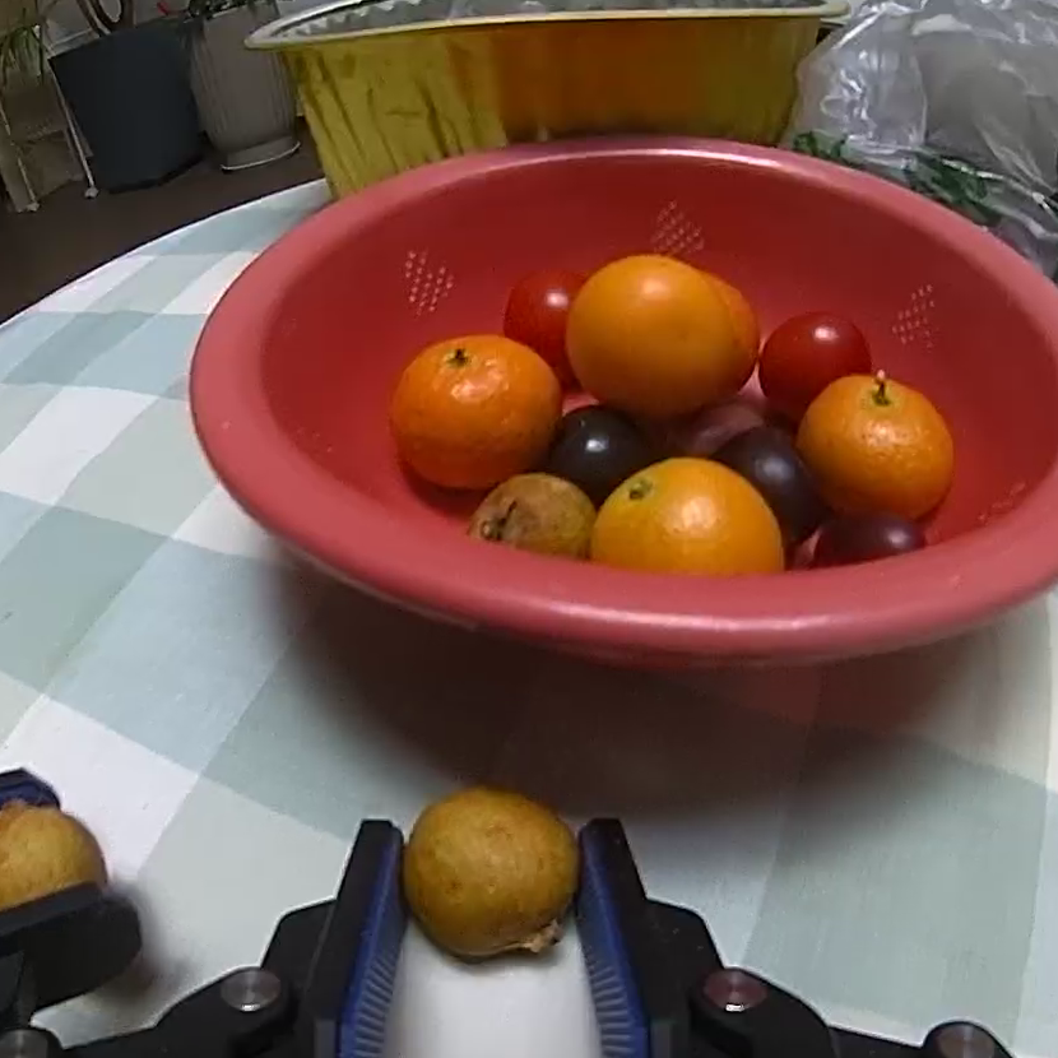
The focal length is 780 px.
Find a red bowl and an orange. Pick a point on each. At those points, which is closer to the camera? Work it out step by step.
Red bowl: pixel (417, 260), depth: about 19.8 cm
Orange: pixel (686, 514), depth: about 13.0 cm
Compare the depths: 13.0 < 19.8
Answer: orange
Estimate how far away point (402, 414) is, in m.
0.17
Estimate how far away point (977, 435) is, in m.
0.15
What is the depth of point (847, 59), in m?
0.19
